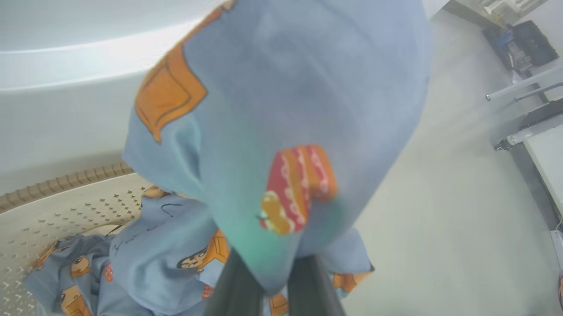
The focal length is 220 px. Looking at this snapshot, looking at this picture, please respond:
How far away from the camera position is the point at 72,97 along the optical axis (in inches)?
4.73

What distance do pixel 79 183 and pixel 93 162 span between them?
0.02 metres

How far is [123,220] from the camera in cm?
24.7

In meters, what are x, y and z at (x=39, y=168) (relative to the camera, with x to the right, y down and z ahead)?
(-0.192, 0.014, 0.164)

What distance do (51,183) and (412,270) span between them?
566mm

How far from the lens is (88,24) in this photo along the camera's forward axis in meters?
0.10

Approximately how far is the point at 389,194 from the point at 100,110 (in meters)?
0.52

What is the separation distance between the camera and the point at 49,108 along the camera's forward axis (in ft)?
0.39

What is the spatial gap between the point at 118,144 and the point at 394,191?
0.52 meters

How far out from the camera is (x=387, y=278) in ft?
1.31

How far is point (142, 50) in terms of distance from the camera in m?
0.12

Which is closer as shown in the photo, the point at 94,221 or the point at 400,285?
the point at 94,221

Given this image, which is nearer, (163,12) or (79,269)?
(163,12)

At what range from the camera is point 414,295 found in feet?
1.33

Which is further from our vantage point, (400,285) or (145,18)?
(400,285)

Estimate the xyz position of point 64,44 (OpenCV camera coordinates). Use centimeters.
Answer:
(-10.9, -5.4, 10.4)

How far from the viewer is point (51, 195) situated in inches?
6.32
